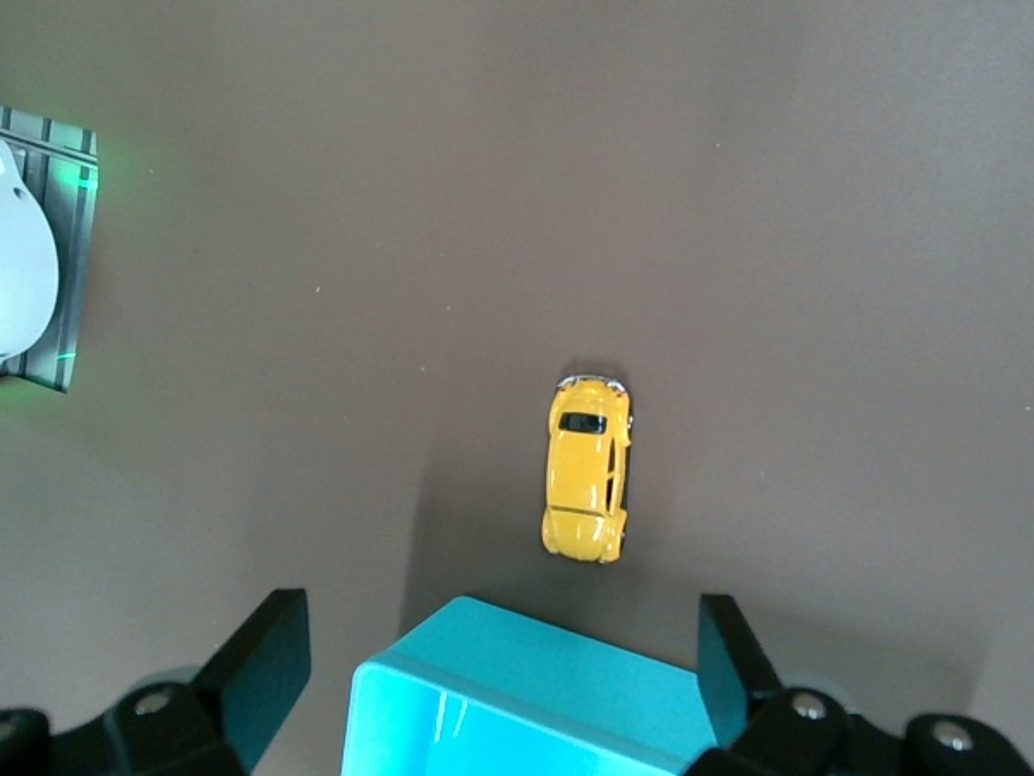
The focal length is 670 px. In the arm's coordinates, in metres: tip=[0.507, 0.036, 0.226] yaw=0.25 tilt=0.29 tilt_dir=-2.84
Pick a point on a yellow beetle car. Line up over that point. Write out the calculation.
Yellow beetle car: at (589, 414)
Where the gripper would land: (646, 418)
Gap right in the image ≈ -0.027 m
Gap up in the image ≈ 0.006 m
Image right, in the arm's axes = (cos(yaw), sin(yaw)) = (cos(0.25), sin(0.25)) = (0.969, 0.247)
Image up, in the arm's axes = (-sin(yaw), cos(yaw)) = (-0.247, 0.969)
Move = gap right × image right + gap up × image up = -0.027 × (0.969, 0.247) + 0.006 × (-0.247, 0.969) = (-0.028, -0.001) m
Target = tip + move = (0.507, 0.036) + (-0.028, -0.001) = (0.479, 0.035) m
Length of the move = √((-0.028)² + (-0.001)²) = 0.028 m
Lined up before moving (within 0.02 m)? 0.028 ≥ 0.02, so no
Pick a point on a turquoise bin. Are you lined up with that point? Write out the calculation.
Turquoise bin: at (486, 691)
Where the gripper would land: (646, 418)
Gap right in the image ≈ -0.064 m
Gap up in the image ≈ -0.121 m
Image right, in the arm's axes = (cos(yaw), sin(yaw)) = (cos(0.25), sin(0.25)) = (0.969, 0.247)
Image up, in the arm's axes = (-sin(yaw), cos(yaw)) = (-0.247, 0.969)
Move = gap right × image right + gap up × image up = -0.064 × (0.969, 0.247) + (-0.121) × (-0.247, 0.969) = (-0.032, -0.133) m
Target = tip + move = (0.507, 0.036) + (-0.032, -0.133) = (0.475, -0.097) m
Length of the move = √((-0.032)² + (-0.133)²) = 0.137 m
Lined up (within 0.02 m)? 0.137 ≥ 0.02, so no
